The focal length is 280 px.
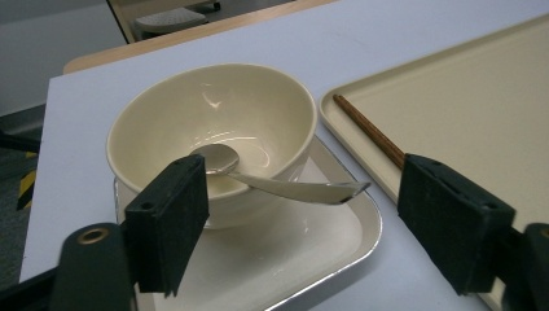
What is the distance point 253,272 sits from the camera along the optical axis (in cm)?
16.7

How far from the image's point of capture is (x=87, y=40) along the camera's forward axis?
3.824 ft

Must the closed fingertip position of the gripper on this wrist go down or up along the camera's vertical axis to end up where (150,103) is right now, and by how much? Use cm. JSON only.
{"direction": "up", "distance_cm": 4.3}

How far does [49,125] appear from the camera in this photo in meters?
0.28

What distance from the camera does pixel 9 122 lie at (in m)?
1.25

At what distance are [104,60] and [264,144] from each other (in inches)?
13.16

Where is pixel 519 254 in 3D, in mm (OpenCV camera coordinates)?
(53, 22, 61)

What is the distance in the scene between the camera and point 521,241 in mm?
62

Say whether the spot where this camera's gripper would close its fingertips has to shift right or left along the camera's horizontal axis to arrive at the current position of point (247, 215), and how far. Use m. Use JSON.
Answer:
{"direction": "left", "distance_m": 0.024}

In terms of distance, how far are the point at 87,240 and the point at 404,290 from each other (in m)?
0.16

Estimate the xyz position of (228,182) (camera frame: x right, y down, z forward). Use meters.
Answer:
(-0.033, 0.019, 0.198)

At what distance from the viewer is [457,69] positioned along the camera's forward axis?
0.972 feet

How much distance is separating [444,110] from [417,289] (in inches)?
6.59

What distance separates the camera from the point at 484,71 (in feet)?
0.95

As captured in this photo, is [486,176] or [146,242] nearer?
[146,242]

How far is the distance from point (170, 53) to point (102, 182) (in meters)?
0.21

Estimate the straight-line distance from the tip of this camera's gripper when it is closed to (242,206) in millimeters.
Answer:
39

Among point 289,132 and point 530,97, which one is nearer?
point 289,132

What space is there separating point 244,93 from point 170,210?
153 mm

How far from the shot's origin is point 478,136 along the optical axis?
0.23 meters

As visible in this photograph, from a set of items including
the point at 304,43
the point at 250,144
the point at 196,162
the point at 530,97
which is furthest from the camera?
the point at 304,43

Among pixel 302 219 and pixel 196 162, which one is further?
pixel 302 219

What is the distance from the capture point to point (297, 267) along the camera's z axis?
0.551ft

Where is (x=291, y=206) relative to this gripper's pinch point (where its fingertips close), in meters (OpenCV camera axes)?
(0.002, 0.028, 0.083)

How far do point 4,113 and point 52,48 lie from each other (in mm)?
371

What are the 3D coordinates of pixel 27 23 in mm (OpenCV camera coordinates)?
(-931, -496, 1053)

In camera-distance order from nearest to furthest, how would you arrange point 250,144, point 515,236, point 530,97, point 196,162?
point 515,236 → point 196,162 → point 250,144 → point 530,97
